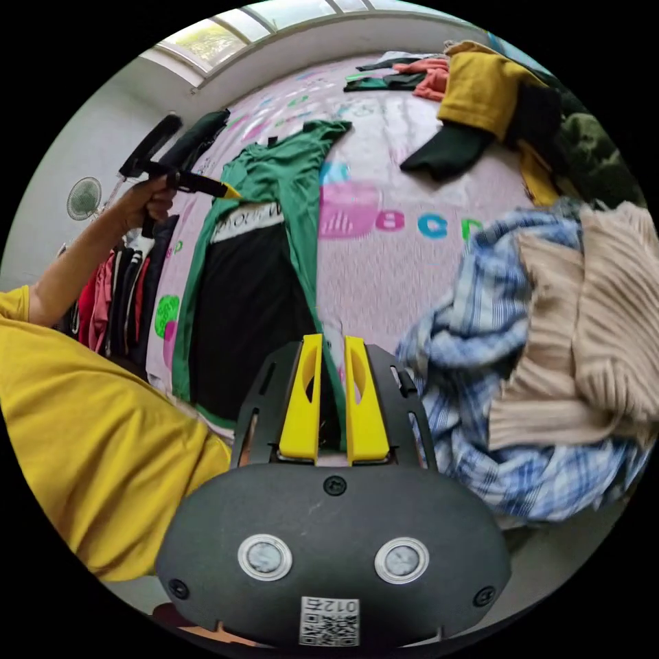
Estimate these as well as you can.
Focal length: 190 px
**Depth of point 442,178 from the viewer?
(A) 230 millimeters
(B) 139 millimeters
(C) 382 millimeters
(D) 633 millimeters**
A

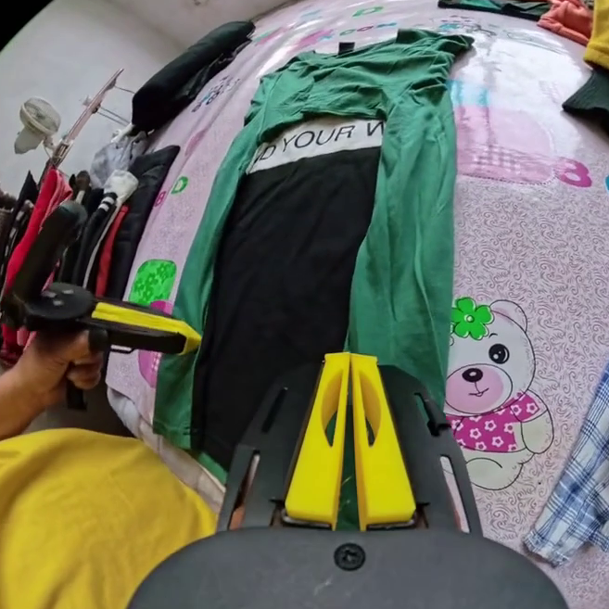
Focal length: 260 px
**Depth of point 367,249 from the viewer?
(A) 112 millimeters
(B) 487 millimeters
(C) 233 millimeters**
C

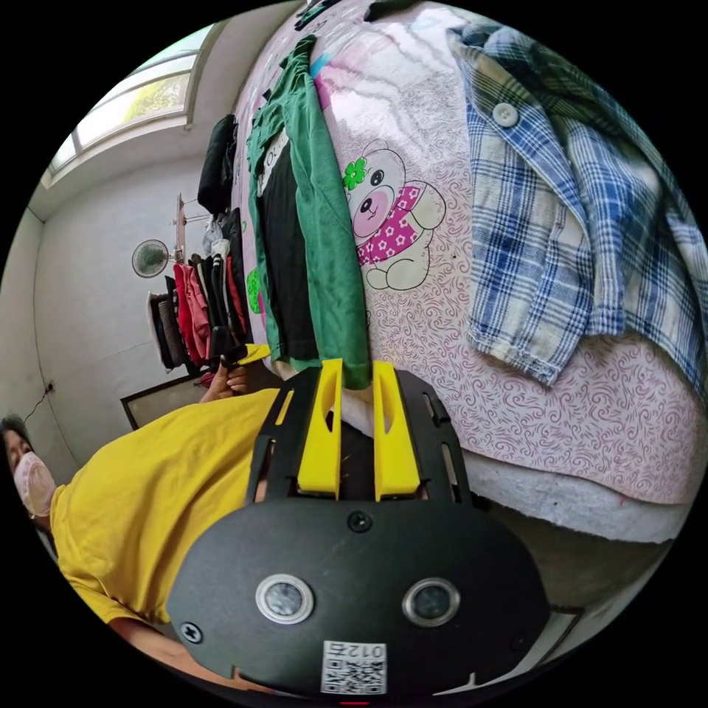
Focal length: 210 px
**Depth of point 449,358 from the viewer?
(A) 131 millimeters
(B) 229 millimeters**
A

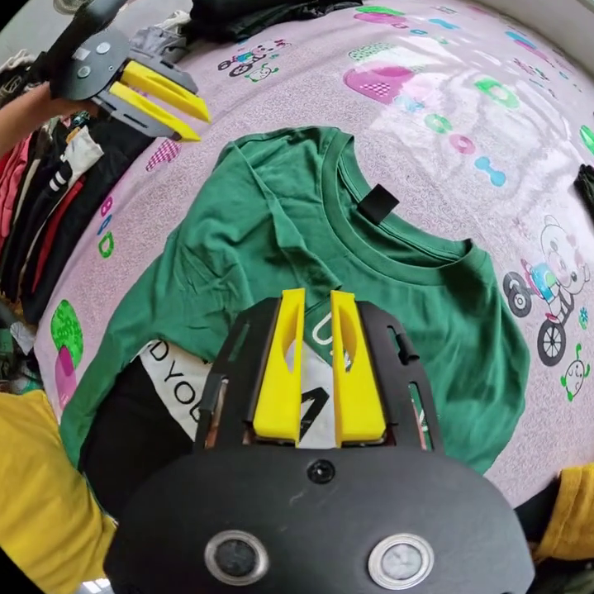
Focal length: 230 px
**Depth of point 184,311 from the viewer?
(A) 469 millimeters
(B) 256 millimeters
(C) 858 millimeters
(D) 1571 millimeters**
B

